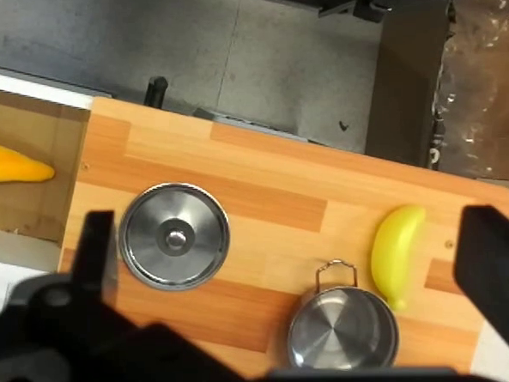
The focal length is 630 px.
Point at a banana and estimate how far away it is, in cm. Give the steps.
Location: (396, 254)
Opposite edges: (384, 298), (404, 205)
Span in the image = sqrt((404 - 384)^2 + (298 - 205)^2) = 95 px
Physical span: about 9.0 cm
Distance from the camera = focal length * physical span / span in the image = 630 * 9.0 / 95 = 59.7 cm
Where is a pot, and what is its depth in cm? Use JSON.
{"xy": [344, 327], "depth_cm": 60.6}
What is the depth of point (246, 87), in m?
1.184
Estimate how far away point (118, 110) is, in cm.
57.1
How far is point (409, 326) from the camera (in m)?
0.595
